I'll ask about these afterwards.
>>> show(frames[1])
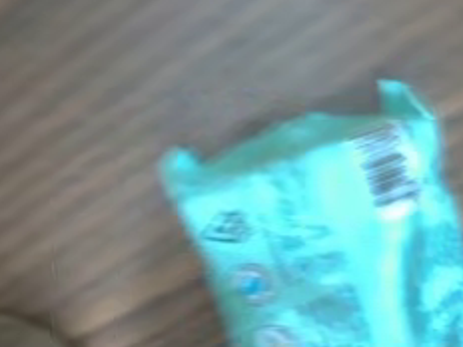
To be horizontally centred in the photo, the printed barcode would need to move left.
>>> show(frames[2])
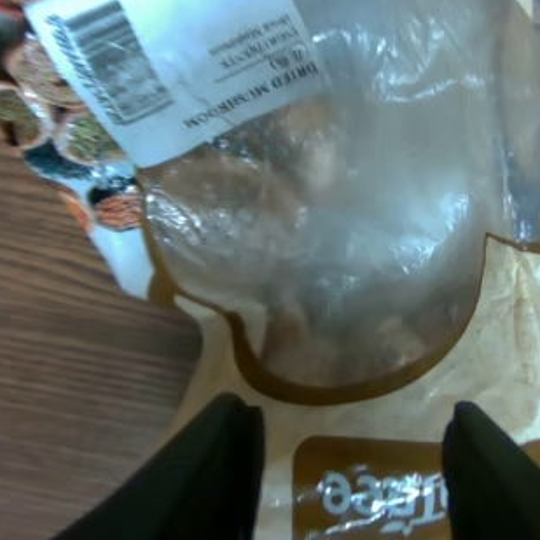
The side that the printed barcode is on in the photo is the left.
